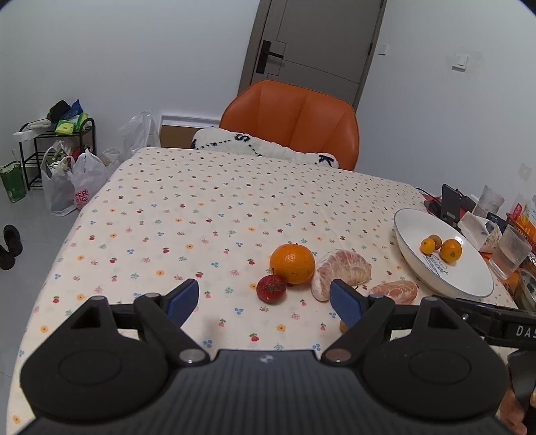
Question: Give your best guess for how wide the small red fruit at (270,287) is.
1. 5.3 cm 2. 2.5 cm
Answer: 2

Question: Which is farther from the spot the photo was taken from, the small red fruit at (270,287) or the small orange fruit at (451,250)?
1. the small orange fruit 2. the small red fruit
Answer: 1

